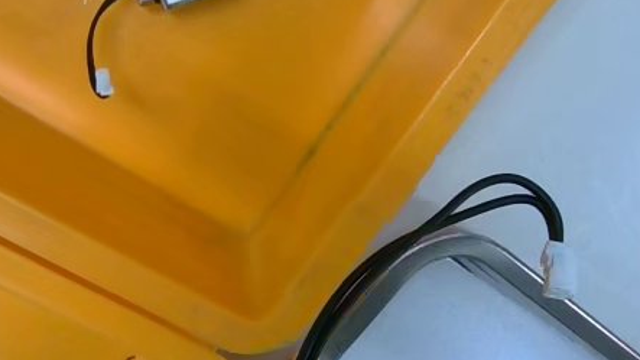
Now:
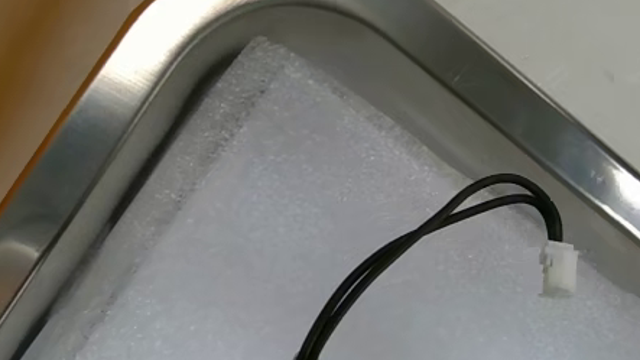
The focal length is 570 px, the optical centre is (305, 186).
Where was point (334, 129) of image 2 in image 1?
[454, 275]
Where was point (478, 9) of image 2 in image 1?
[526, 218]
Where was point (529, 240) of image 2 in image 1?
[537, 320]
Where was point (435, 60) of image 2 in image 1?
[508, 274]
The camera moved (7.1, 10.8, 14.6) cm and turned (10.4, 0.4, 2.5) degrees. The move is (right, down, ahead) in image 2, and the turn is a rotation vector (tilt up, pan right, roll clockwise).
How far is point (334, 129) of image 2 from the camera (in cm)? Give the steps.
Match in image 1: (454, 275)
Lens distortion: small
With the camera's turn undone = (454, 275) rotated by (-10.4, -0.4, -2.5) degrees = (463, 378)
Disparity in y = 378 − 129 = 249 px
Pixels from centre = 378 − 186 = 192 px
Depth = (focal length × move down − pixels from centre × move ahead) / disparity = (570 × 10.8 − 192 × 14.6) / 249 = (6156 − 2803.2) / 249 = 3352.8 / 249 = 13.5 cm
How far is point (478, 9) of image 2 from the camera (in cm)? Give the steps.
Match in image 1: (526, 218)
Lens distortion: small
With the camera's turn undone = (526, 218) rotated by (-10.4, -0.4, -2.5) degrees = (531, 314)
Disparity in y = 314 − 9 = 305 px
Pixels from centre = 314 − 186 = 128 px
Depth = (focal length × move down − pixels from centre × move ahead) / disparity = (570 × 10.8 − 128 × 14.6) / 305 = (6156 − 1868.8) / 305 = 4287.2 / 305 = 14.1 cm
